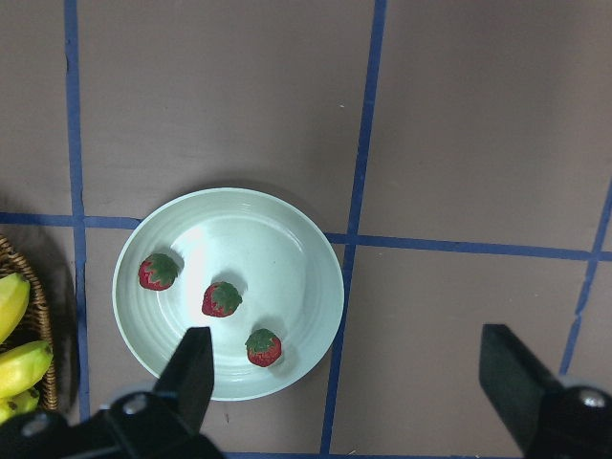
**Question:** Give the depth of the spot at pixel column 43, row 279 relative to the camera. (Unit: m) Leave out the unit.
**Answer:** 0.391

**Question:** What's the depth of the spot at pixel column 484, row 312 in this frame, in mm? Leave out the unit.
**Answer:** 434

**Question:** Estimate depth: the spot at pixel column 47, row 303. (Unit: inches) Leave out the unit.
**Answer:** 15.6

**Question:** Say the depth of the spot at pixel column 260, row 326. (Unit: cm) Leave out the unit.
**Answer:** 41.1

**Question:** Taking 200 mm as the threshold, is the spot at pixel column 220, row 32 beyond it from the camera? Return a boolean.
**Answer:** True

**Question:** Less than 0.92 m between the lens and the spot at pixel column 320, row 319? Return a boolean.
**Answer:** True

